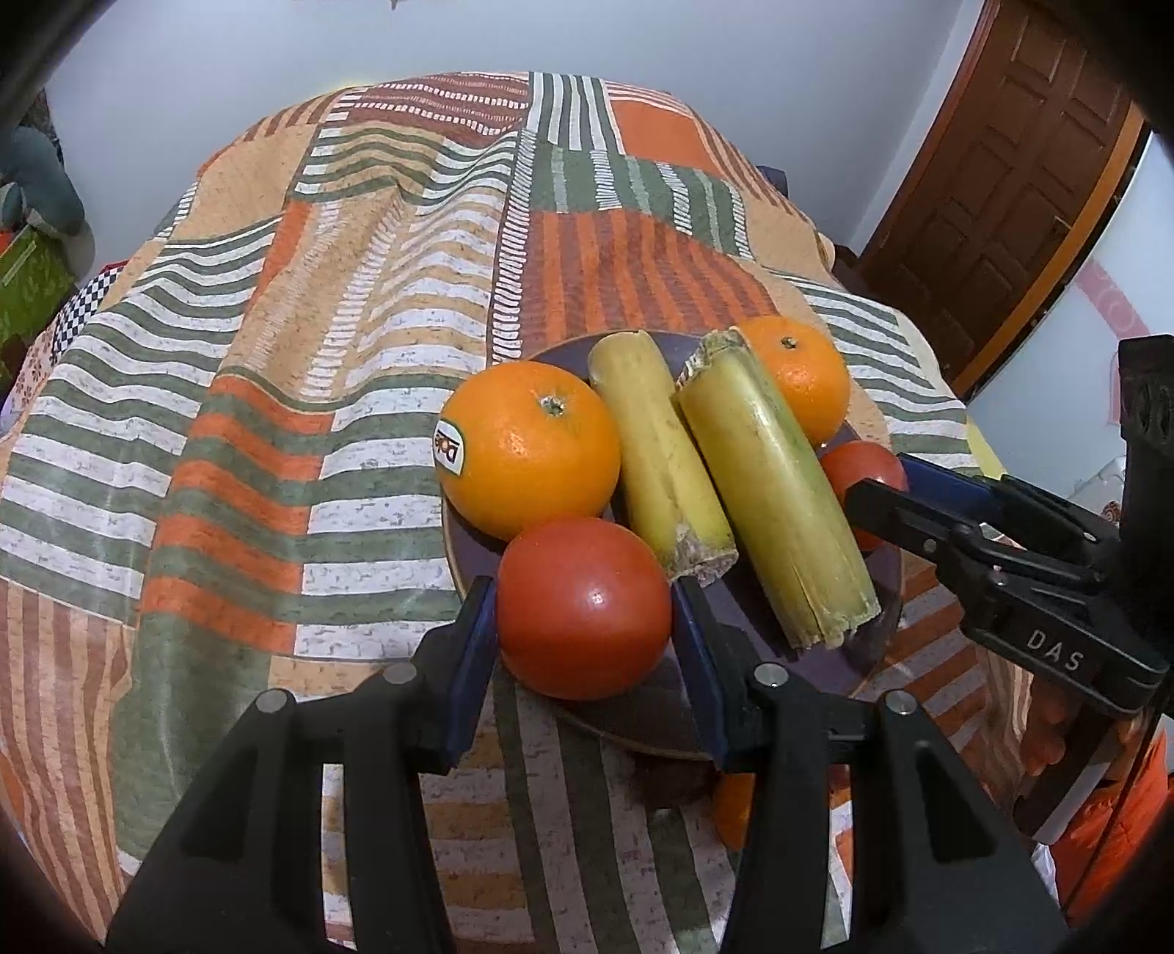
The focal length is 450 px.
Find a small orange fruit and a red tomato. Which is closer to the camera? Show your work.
Small orange fruit: pixel (523, 442), depth ≈ 12.7 cm
Red tomato: pixel (585, 604), depth ≈ 9.9 cm
Compare the depths: 9.9 < 12.7
Closer to the camera: red tomato
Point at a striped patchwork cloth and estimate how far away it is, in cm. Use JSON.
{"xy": [221, 498], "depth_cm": 12.6}
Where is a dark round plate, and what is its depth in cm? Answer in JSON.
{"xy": [650, 717], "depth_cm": 12.2}
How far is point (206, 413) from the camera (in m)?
0.138
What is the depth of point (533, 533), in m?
0.115
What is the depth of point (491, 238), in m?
0.247
